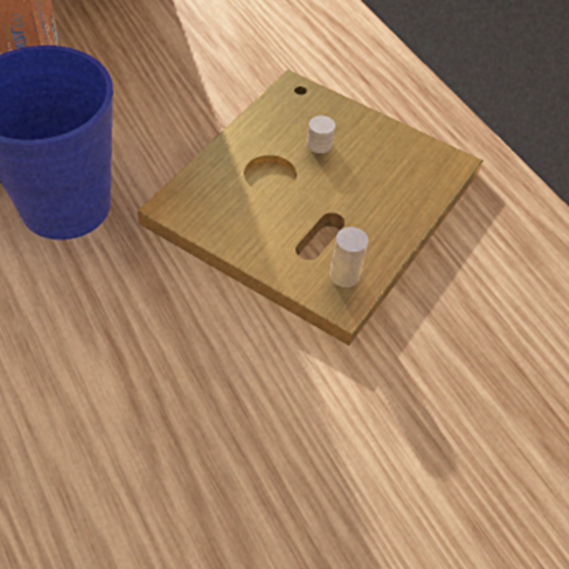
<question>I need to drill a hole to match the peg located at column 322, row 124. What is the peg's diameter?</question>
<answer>14 mm</answer>
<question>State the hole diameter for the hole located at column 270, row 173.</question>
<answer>29 mm</answer>
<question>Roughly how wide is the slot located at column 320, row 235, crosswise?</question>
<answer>13 mm</answer>
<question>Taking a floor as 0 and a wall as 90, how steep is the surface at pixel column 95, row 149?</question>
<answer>82 deg</answer>
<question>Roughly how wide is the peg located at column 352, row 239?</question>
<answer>15 mm</answer>
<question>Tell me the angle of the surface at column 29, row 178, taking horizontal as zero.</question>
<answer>82 deg</answer>
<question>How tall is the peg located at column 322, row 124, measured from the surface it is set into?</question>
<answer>14 mm</answer>
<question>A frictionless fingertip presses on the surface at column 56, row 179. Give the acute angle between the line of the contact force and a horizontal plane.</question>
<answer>8 deg</answer>
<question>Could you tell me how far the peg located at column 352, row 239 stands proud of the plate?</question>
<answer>28 mm</answer>
